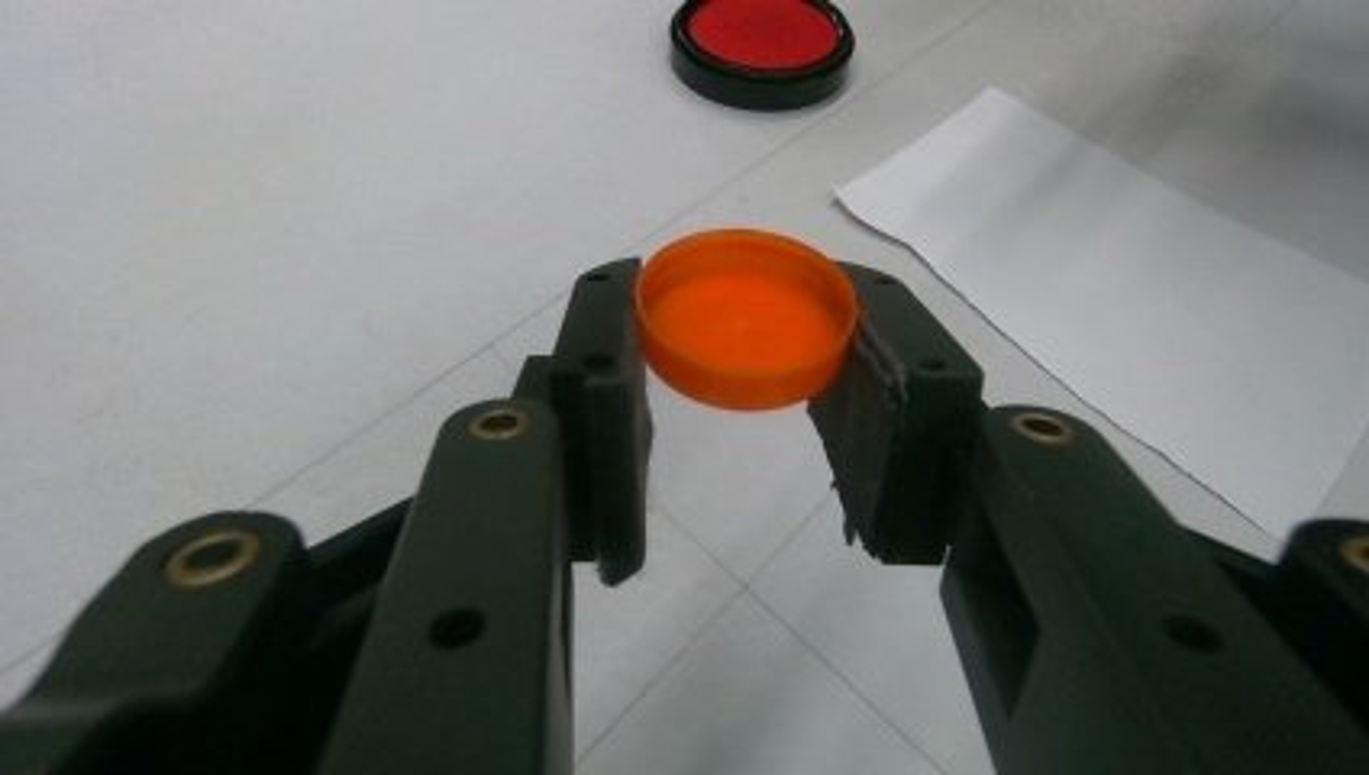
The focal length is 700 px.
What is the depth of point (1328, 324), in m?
0.204
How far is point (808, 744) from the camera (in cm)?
13.7
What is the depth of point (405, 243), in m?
0.208
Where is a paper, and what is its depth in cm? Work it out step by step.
Location: (1199, 330)
Endpoints: (931, 132), (1356, 436)
Apparent span = sqrt((1356 - 931)^2 + (436 - 132)^2) = 523 px
True span ≈ 15.1 cm
Distance from the camera = focal length * true span / apparent span = 700 * 15.1 / 523 = 20.2 cm
